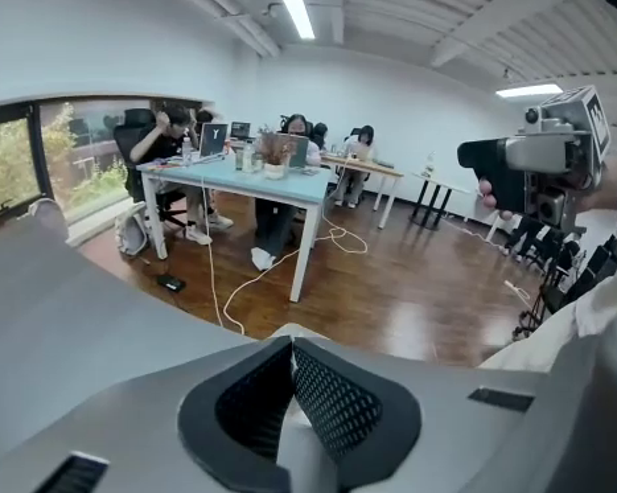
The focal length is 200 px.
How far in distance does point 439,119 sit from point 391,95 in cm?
99.6

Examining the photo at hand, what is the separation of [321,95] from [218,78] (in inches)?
71.02

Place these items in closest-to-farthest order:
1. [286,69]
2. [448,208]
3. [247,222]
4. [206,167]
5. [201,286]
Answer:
[206,167], [201,286], [247,222], [286,69], [448,208]

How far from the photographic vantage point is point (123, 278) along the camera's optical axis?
1.054 meters

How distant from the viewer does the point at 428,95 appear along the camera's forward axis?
2.800 meters

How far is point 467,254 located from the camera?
7.937ft

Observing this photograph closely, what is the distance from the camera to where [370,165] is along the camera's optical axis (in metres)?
2.226

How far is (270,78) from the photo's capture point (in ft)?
9.661

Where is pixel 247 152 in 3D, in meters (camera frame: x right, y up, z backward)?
(-0.309, 0.484, -0.930)

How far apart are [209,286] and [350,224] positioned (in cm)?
182.9

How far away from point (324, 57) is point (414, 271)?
3.775m

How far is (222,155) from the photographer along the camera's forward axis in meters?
1.342

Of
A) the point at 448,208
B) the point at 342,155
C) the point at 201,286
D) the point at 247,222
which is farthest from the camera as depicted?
the point at 448,208

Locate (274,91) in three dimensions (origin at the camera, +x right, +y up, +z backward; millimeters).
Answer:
(-598, 2868, -3060)

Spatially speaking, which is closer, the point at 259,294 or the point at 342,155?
the point at 259,294

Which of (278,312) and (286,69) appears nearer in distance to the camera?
(278,312)

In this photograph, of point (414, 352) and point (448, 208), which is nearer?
point (414, 352)

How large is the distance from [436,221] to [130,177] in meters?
4.110

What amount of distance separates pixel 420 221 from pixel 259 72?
397.6 cm

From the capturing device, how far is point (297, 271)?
45.58 inches

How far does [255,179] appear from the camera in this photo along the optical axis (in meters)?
0.974

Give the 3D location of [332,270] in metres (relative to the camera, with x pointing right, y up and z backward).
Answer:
(0.196, -0.197, -1.631)

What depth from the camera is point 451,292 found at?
1.645 metres
